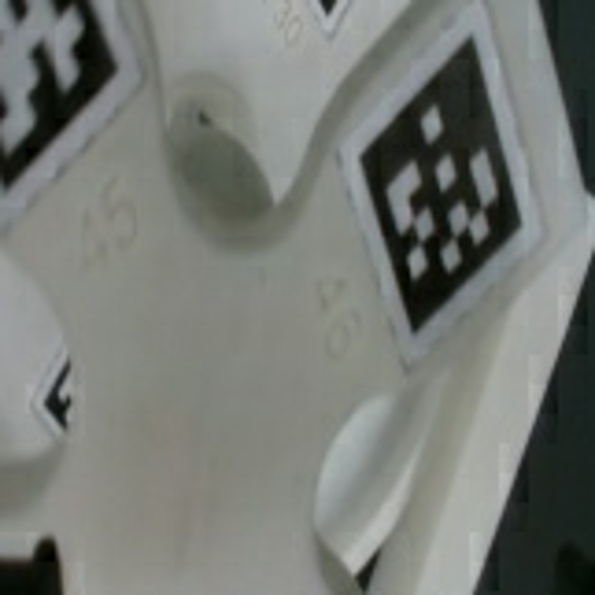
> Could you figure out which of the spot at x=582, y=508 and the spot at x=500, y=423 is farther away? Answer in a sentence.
Comparing how far the spot at x=582, y=508 and the spot at x=500, y=423 are from the camera, the farther is the spot at x=582, y=508.
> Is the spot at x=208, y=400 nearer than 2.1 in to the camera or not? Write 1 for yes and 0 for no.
0
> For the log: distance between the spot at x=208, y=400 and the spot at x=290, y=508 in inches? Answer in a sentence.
As the crow flies, the spot at x=208, y=400 to the spot at x=290, y=508 is 0.7 in.
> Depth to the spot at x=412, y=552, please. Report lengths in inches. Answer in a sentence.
From the viewpoint of this photo, the spot at x=412, y=552 is 8.6 in away.
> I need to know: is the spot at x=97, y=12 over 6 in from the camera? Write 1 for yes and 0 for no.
0
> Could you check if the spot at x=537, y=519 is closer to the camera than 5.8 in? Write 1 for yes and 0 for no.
0
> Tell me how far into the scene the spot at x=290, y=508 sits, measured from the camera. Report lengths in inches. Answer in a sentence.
From where the picture was taken, the spot at x=290, y=508 is about 3.8 in away.
